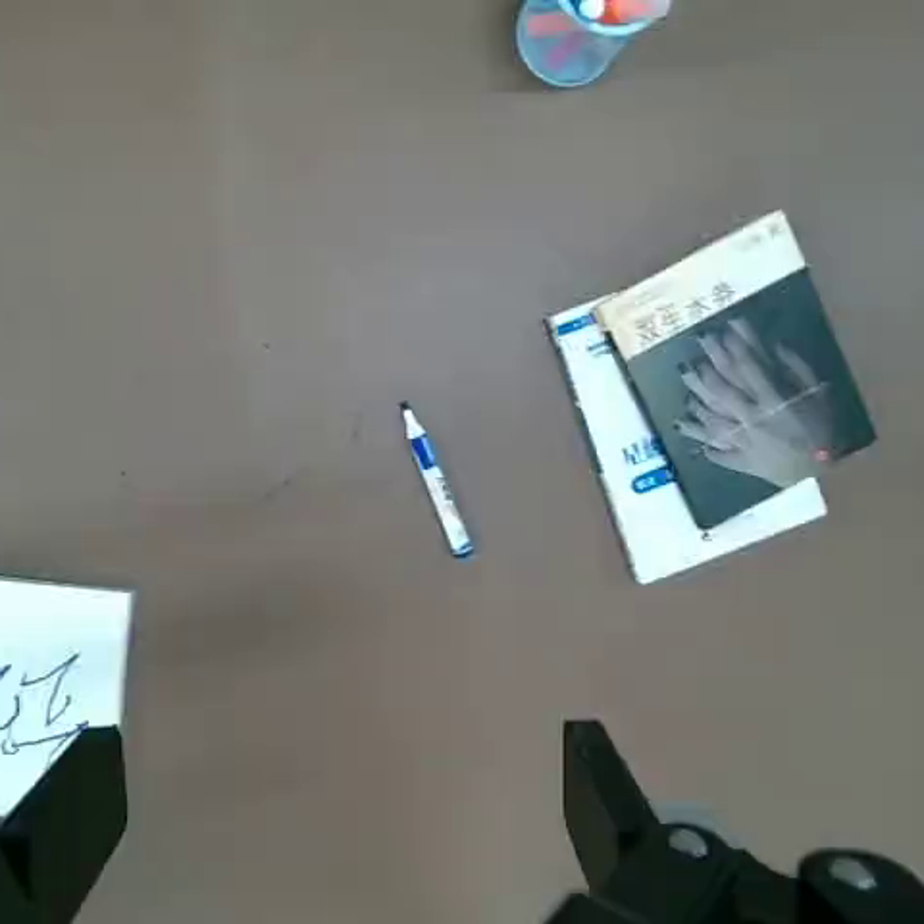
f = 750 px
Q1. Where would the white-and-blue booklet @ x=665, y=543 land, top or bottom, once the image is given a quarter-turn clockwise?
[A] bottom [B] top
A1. [A]

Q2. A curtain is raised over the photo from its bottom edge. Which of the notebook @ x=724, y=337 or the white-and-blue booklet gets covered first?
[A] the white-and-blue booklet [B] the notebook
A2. [A]

